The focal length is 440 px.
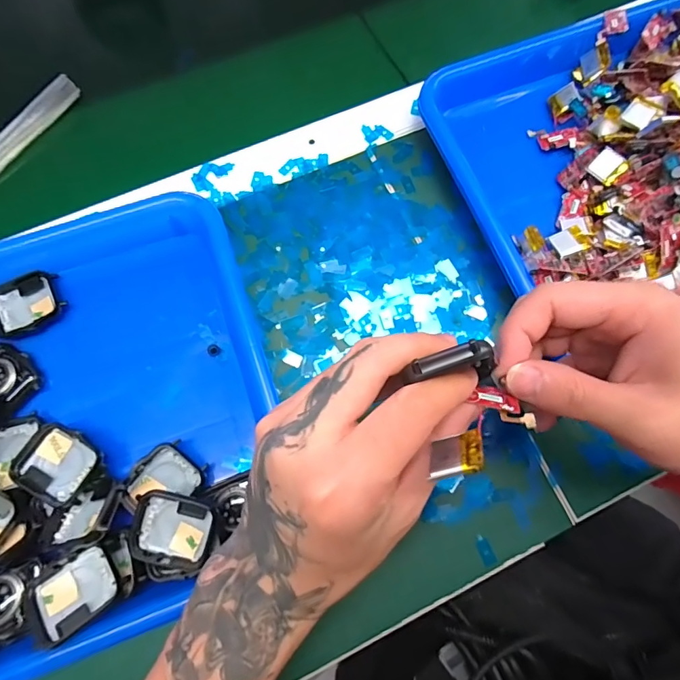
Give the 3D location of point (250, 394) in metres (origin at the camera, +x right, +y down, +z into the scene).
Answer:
(-0.057, 0.035, 0.287)

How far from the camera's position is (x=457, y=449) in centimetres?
16.9

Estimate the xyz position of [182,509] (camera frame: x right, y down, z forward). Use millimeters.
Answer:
(-87, 94, 255)

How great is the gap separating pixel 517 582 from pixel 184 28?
1.138m

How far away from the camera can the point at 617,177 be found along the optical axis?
28.7 centimetres

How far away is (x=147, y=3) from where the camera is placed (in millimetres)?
874

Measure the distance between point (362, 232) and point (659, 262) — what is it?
19.8 cm

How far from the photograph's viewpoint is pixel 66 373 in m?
0.307

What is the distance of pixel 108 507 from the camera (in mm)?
254

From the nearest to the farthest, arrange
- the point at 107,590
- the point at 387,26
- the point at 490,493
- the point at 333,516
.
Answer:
the point at 333,516, the point at 107,590, the point at 490,493, the point at 387,26

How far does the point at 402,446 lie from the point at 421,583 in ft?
0.523

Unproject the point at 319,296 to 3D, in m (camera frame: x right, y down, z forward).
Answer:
(-0.013, -0.031, 0.311)

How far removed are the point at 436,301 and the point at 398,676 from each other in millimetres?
303

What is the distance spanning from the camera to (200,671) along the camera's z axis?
18.9cm

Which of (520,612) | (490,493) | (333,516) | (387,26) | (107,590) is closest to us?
(333,516)

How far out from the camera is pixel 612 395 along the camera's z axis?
177mm

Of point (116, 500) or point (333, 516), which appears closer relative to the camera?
point (333, 516)

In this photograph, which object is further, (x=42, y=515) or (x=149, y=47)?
(x=149, y=47)

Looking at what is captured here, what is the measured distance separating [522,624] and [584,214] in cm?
29.7

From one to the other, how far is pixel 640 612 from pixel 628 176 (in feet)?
1.091

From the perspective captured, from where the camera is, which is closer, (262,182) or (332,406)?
(332,406)

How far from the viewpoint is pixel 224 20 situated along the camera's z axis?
0.954m

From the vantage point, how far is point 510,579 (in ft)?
1.082
